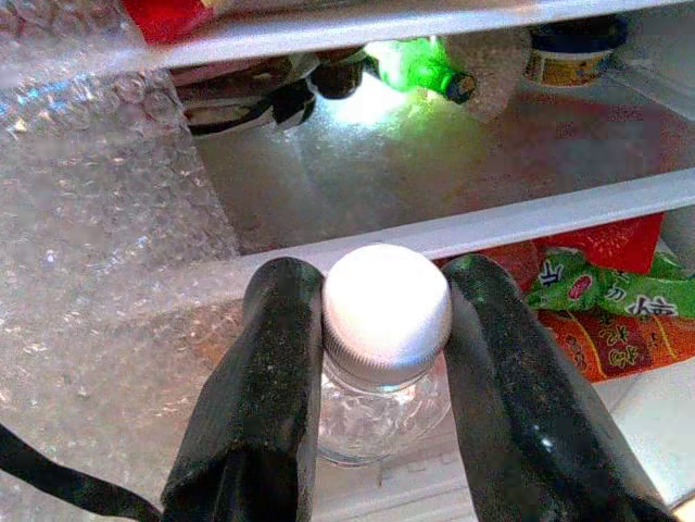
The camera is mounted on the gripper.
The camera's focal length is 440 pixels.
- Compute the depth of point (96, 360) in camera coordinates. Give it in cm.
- 17.6 cm.
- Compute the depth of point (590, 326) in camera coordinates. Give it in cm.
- 46.1 cm.
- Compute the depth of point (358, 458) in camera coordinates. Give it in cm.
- 12.0 cm.
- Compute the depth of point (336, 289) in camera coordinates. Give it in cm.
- 8.9 cm.
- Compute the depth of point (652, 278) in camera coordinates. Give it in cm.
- 40.5 cm.
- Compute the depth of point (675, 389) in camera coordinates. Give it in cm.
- 52.9 cm.
